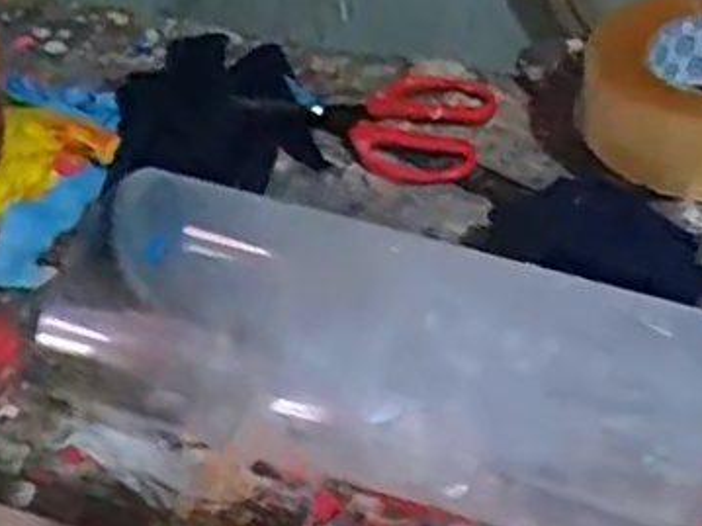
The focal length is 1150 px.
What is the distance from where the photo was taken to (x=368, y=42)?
3.721 ft

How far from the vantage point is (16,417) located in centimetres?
59.0

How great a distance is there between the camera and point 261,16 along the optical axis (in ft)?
3.77

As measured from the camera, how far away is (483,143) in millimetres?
736

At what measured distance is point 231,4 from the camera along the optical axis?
1147mm

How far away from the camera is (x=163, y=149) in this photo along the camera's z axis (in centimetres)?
70.3

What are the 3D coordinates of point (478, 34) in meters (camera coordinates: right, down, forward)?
(0.122, -0.220, 1.091)

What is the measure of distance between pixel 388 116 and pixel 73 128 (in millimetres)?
197

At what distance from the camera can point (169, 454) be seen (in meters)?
0.56

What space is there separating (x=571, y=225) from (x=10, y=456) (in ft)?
1.01

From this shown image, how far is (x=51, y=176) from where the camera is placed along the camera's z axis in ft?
2.33

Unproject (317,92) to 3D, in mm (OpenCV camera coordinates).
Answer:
(-22, -117, 789)

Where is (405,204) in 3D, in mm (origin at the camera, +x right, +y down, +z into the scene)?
(33, -36, 691)

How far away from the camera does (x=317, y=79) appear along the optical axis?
0.80 m
